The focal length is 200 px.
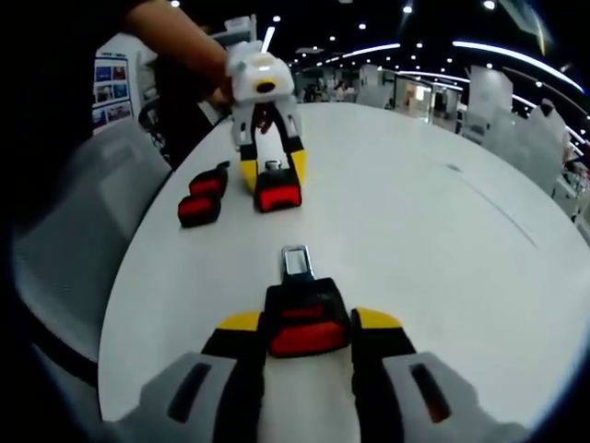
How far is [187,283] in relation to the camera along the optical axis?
0.489 ft

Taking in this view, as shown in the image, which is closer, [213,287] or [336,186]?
[213,287]

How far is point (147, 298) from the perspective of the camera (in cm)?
13.3

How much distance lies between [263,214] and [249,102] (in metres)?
0.147

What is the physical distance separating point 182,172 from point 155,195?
3.55 inches

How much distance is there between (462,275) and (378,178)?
192 mm

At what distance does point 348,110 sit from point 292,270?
1.118 meters

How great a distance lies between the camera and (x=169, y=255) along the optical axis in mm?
178

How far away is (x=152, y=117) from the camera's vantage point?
0.767m

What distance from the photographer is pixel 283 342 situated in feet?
0.300

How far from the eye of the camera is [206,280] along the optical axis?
15.3 cm

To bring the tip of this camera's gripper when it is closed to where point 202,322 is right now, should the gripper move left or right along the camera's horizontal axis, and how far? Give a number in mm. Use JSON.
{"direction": "left", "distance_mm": 80}

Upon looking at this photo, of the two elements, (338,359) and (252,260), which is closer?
(338,359)

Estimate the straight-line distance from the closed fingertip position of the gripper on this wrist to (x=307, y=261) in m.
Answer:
0.045

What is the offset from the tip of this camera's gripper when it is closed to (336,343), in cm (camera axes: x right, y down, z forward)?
(1.5, 0.4, -3.3)

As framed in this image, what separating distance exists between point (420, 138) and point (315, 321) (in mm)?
660

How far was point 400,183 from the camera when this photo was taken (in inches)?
10.51

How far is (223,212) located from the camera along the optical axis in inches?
9.16

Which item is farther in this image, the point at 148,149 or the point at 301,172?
the point at 148,149

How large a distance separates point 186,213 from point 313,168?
0.211 meters

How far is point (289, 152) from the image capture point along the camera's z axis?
0.242m

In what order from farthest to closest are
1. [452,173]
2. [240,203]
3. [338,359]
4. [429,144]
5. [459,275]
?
[429,144]
[452,173]
[240,203]
[459,275]
[338,359]

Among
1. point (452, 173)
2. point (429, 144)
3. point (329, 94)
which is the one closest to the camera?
point (452, 173)

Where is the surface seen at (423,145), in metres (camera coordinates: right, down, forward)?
(0.352, -0.233, 0.447)

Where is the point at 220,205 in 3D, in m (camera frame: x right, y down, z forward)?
(-0.105, -0.027, 0.236)

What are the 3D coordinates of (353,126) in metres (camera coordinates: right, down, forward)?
(0.176, -0.337, 0.585)

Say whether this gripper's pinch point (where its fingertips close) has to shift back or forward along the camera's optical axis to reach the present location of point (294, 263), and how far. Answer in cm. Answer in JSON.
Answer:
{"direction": "forward", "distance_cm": 3.3}
